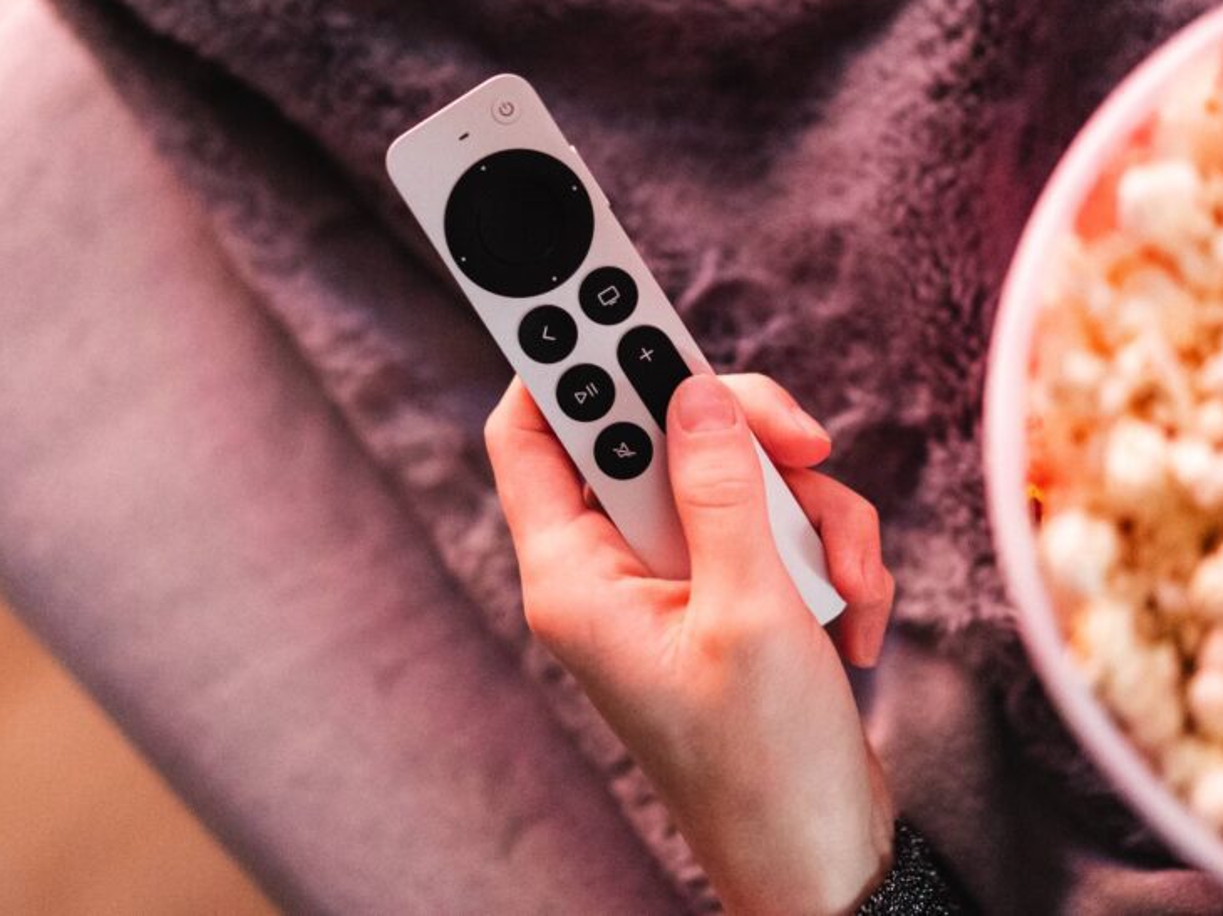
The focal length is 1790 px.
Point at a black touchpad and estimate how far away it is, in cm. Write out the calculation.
Location: (518, 221)
Edge pixels: (448, 248), (588, 198)
Size in pixels = √((588 - 448)² + (248 - 198)²) = 149 px
Real size ≈ 3.1 cm
Depth = focal length · real size / size in pixels = 1790 · 3.1 / 149 = 37.2 cm
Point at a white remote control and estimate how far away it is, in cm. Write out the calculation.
Location: (573, 312)
Edge pixels: (439, 111), (821, 620)
Size in pixels = √((821 - 439)² + (620 - 111)²) = 636 px
Real size ≈ 13.4 cm
Depth = focal length · real size / size in pixels = 1790 · 13.4 / 636 = 37.7 cm
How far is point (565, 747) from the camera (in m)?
0.455
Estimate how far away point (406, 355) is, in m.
0.448
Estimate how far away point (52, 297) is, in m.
0.461
